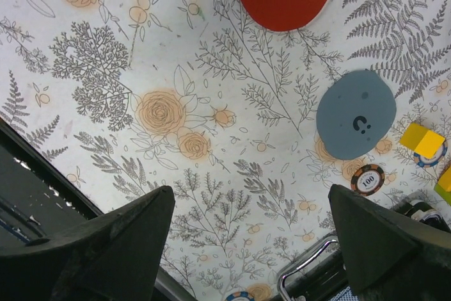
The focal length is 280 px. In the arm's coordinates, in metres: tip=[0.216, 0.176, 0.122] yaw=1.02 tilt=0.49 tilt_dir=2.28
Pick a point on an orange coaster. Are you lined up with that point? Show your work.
Orange coaster: at (283, 15)
Going straight down, the gripper lands at: (231, 125)
Error right in the image: about 0.045 m
Error up in the image: about 0.092 m
Image right, in the arm's axes = (cos(yaw), sin(yaw)) = (cos(1.02), sin(1.02)) = (0.523, 0.852)
Image up, in the arm's axes = (-sin(yaw), cos(yaw)) = (-0.852, 0.523)
Move = error right * image right + error up * image up = 0.045 * (0.523, 0.852) + 0.092 * (-0.852, 0.523) = (-0.055, 0.086) m
New position = tip + move = (0.216, 0.176) + (-0.055, 0.086) = (0.161, 0.262) m
Length of the move = sqrt((-0.055)^2 + 0.086^2) = 0.102 m
Lined up (within 0.02 m)? 0.102 >= 0.02, so no
